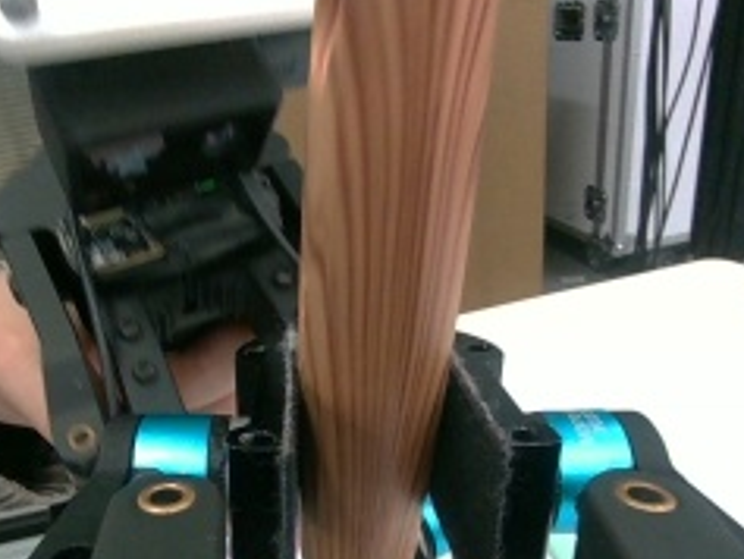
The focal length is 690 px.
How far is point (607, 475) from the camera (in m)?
0.066
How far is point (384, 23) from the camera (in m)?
0.064
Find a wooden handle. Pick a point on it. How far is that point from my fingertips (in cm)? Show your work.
Where the fingertips would meet: pixel (347, 402), depth: about 11.2 cm
Wooden handle: pixel (400, 39), depth: about 6.5 cm
Forward = object depth - fingertip depth = 6.5 - 11.2 = -4.7 cm
Right of the fingertips: about 0.1 cm
Down from the fingertips: about -3.7 cm
Distance = sqrt(forward^2 + right^2 + down^2) = sqrt((-4.7)^2 + 0.1^2 + (-3.7)^2) = 6.0 cm
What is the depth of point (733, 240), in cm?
125.8
